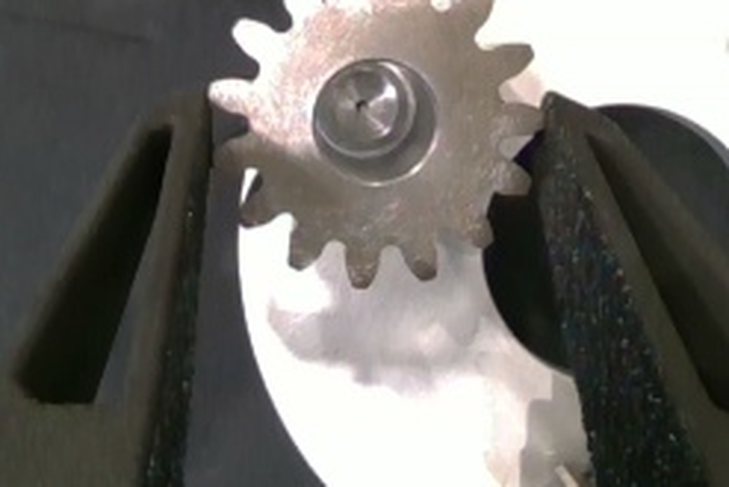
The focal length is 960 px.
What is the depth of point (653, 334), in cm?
8.6
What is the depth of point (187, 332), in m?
0.096
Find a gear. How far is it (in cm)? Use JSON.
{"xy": [382, 119], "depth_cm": 11.6}
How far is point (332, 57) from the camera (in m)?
0.112
